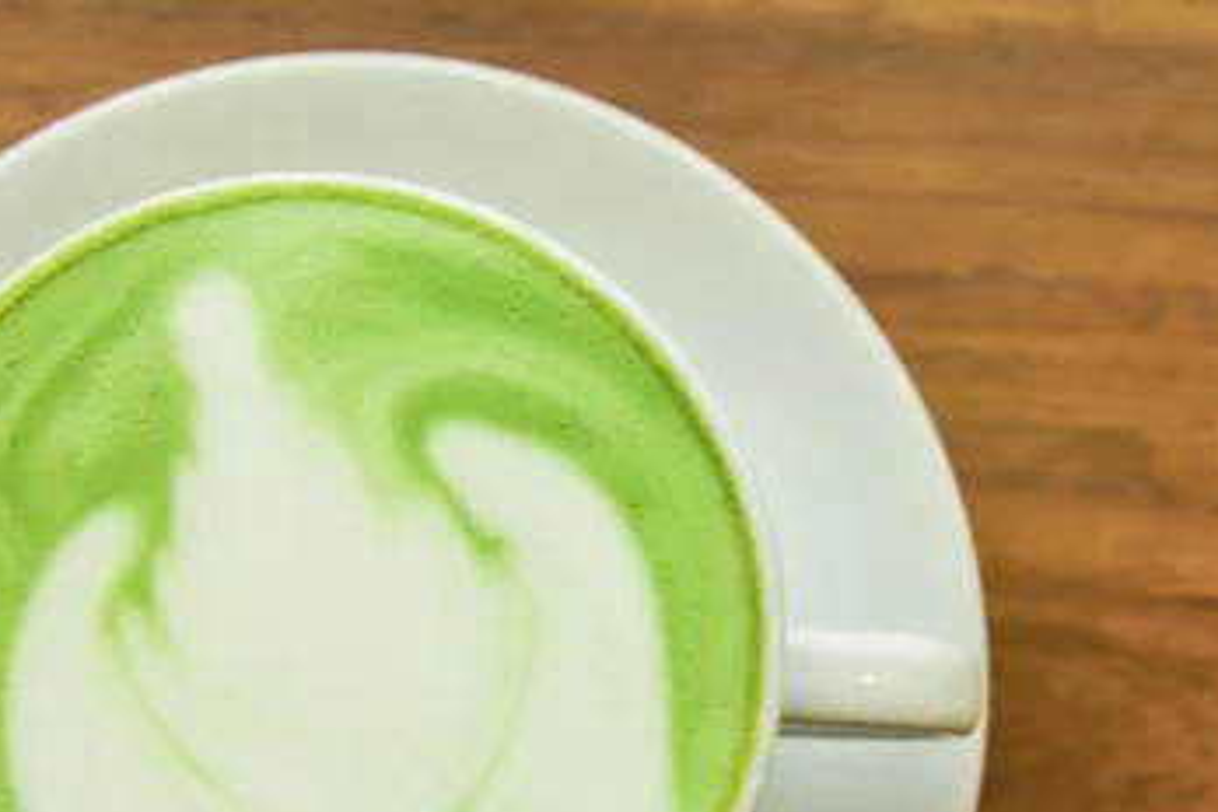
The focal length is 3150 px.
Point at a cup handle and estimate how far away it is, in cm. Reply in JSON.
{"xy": [880, 684], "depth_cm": 35.3}
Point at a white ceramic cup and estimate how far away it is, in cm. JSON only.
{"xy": [792, 666], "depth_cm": 35.2}
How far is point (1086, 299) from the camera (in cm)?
41.3
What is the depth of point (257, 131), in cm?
38.1
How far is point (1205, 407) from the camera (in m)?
0.413
